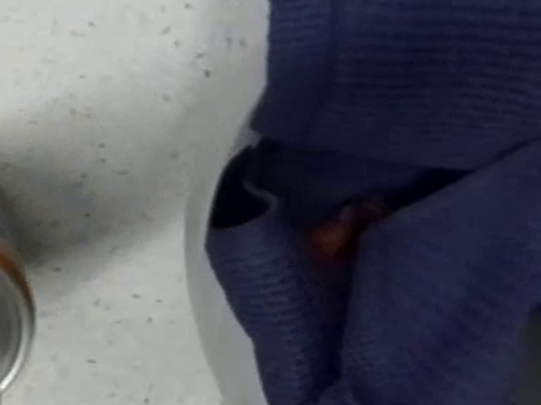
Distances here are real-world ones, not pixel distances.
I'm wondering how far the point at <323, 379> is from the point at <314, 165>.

Close to 7.6 cm.

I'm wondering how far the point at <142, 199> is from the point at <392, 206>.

Close to 9.1 cm.

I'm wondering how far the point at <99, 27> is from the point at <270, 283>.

Close to 11.1 cm.

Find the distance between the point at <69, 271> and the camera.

About 37.1 cm.

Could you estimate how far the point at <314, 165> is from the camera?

The depth is 35.2 cm.

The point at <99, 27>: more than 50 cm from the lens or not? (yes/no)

No

